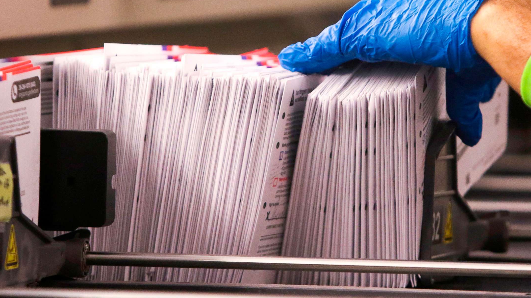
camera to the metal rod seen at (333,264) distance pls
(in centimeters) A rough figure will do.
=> About 58 centimeters from the camera.
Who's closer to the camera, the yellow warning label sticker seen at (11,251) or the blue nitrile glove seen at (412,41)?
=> The yellow warning label sticker is closest.
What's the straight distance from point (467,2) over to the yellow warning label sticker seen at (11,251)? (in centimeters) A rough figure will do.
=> About 34 centimeters apart.
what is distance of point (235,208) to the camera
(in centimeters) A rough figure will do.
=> It's roughly 66 centimeters from the lens.
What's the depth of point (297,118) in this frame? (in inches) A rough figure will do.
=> Looks like 27 inches.
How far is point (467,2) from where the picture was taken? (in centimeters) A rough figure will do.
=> 64 centimeters or so.
